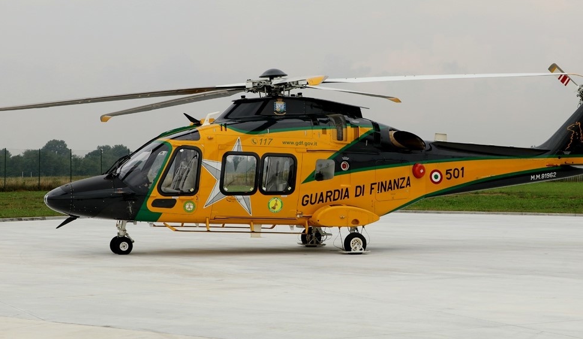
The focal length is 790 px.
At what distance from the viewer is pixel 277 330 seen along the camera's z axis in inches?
304

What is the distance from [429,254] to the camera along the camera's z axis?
16.5 meters

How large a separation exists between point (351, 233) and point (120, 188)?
483 cm

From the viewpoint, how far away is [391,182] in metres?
17.3

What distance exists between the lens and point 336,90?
55.1 feet

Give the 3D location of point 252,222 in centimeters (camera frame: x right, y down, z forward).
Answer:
(-81, 109, 1624)

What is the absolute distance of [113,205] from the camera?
50.4 ft

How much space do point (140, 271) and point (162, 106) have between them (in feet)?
15.2

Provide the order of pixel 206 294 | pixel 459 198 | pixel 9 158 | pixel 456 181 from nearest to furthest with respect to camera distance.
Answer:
pixel 206 294 → pixel 456 181 → pixel 459 198 → pixel 9 158

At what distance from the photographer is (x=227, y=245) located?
1859cm

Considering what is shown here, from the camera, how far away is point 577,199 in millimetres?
37789

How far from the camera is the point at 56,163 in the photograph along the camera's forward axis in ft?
172

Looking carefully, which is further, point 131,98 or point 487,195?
point 487,195

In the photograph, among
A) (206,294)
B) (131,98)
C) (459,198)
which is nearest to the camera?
(206,294)

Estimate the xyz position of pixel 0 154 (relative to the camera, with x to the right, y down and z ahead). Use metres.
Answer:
(-18.18, -0.92, 49.93)

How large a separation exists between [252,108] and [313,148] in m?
1.54

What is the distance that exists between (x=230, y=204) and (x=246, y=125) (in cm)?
169

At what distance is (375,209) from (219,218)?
3.47 m

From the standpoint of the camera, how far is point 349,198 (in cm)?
1690

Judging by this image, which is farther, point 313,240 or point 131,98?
point 313,240

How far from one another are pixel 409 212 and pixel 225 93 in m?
17.5

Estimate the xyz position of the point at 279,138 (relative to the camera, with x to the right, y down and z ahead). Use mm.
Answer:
(-242, -640, 16399)
